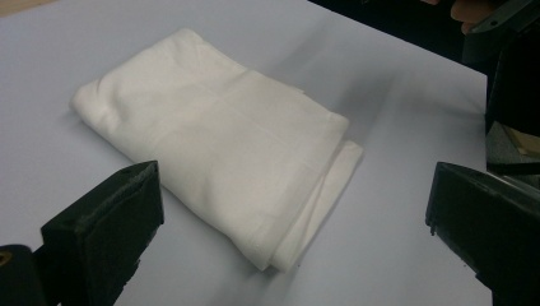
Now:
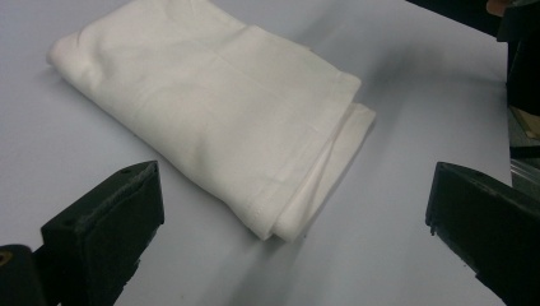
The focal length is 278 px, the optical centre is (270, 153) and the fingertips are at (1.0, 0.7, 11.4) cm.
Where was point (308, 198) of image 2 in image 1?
[302, 230]
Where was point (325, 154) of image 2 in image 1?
[317, 189]
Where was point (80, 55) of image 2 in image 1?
[99, 101]
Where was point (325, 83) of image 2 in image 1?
[317, 123]
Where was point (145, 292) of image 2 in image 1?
out of view
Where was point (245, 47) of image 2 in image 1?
[245, 91]
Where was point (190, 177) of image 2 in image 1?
[197, 214]
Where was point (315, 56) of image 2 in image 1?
[307, 99]
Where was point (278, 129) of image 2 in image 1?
[274, 167]
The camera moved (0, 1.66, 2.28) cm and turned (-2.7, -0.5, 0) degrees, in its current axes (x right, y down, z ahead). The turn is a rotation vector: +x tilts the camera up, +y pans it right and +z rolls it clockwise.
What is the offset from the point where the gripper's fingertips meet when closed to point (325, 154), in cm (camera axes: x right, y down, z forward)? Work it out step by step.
Match in image 1: (317, 189)
Lens distortion: small
With the camera's turn undone = (317, 189) rotated by (2.7, 0.5, 0) degrees = (319, 176)
Disparity in y = 176 − 154 = 22 px
Pixels from centre = 176 − 153 = 23 px
Depth = (focal length × move down − pixels from centre × move ahead) ÷ disparity = (278 × 1.66 − 23 × 2.28) ÷ 22 = (461.48 − 52.44) ÷ 22 = 409.04 ÷ 22 = 18.6 cm
Right of the camera = (x − centre x) × depth ÷ focal length = (325 − 270) × 18.6 ÷ 278 = 3.7 cm
Down from the camera = (y − centre y) × depth ÷ focal length = (154 − 153) × 18.6 ÷ 278 = 0.1 cm
Offset = (right, down, depth) − fingertips = (3.7, 0.1, 18.6) − (1.0, 0.7, 11.4) = (2.7, -0.6, 7.2) cm
Between the fingers? no
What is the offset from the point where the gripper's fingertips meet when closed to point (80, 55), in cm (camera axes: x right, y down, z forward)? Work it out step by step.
Match in image 1: (99, 101)
Lens distortion: small
With the camera's turn undone = (99, 101) rotated by (2.7, 0.5, 0) degrees = (101, 88)
Disparity in y = 88 − 55 = 33 px
Pixels from centre = 88 − 153 = -65 px
Depth = (focal length × move down − pixels from centre × move ahead) ÷ disparity = (278 × 1.66 − (-65) × 2.28) ÷ 33 = (461.48 − (-148.2)) ÷ 33 = 609.68 ÷ 33 = 18.5 cm
Right of the camera ≈ -12.8 cm
Down from the camera ≈ -6.6 cm
Offset = (right, down, depth) − fingertips = (-12.8, -6.6, 18.5) − (1.0, 0.7, 11.4) = (-13.8, -7.3, 7.1) cm
Between the fingers? no
